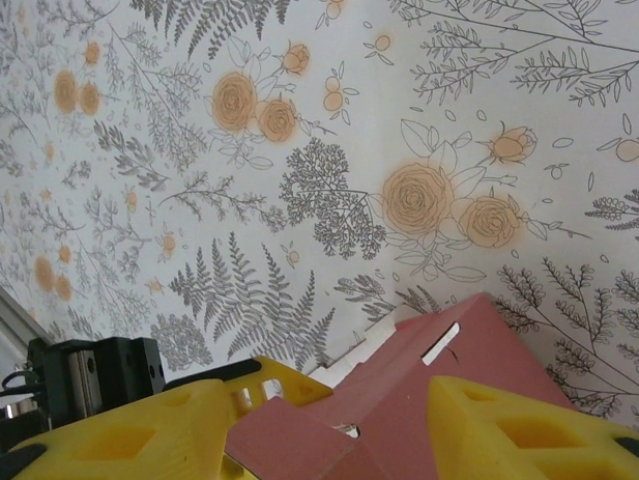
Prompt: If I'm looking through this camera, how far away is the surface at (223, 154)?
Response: 0.294 m.

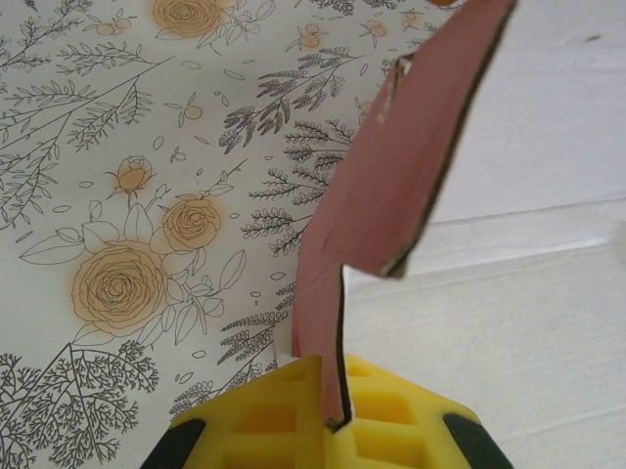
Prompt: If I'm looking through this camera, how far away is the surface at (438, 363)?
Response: 0.172 m.

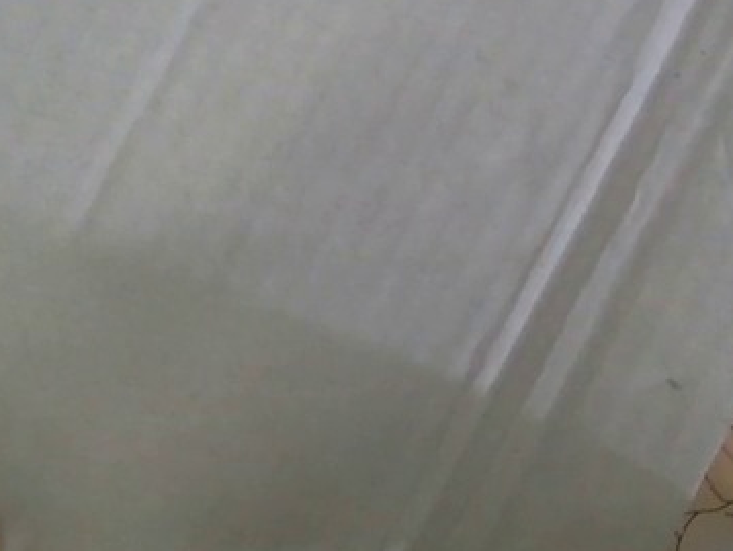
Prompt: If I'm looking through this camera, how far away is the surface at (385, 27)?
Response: 0.100 m.

